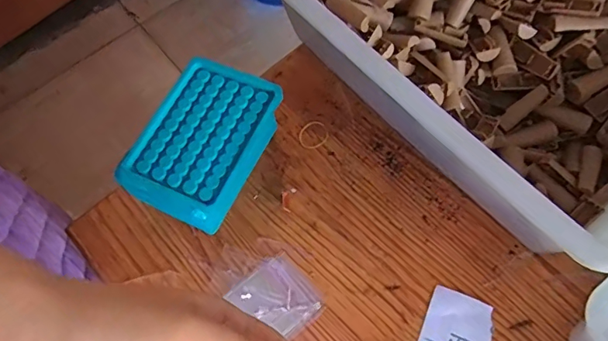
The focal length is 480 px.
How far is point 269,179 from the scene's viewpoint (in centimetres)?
47.9

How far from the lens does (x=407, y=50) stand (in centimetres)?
41.5

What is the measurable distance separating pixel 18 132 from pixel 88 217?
80.7cm

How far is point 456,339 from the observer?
0.407 meters

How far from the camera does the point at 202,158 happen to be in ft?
1.357

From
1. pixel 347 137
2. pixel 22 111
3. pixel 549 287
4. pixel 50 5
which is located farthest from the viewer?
pixel 50 5

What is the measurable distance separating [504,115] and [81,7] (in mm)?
1176

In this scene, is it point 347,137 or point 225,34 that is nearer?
point 347,137

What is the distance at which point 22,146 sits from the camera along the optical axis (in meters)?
1.108

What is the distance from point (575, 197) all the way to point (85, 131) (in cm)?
107.4

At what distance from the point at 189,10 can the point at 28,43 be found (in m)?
0.411

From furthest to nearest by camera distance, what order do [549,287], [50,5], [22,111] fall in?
[50,5] > [22,111] > [549,287]

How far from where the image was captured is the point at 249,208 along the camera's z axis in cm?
46.6

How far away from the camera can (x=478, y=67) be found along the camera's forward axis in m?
0.429

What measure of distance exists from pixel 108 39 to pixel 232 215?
949 millimetres

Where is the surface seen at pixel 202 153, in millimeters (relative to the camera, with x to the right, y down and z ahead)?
(-89, -15, 415)

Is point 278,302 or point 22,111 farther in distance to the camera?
point 22,111

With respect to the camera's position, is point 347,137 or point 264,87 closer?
point 264,87

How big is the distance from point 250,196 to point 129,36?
0.924 metres

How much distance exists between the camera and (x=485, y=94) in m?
0.443

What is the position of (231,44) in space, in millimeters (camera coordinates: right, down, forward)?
(-185, -322, 1218)

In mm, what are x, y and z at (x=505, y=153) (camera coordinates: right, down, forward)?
(176, -15, 418)

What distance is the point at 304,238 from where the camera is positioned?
17.79 inches
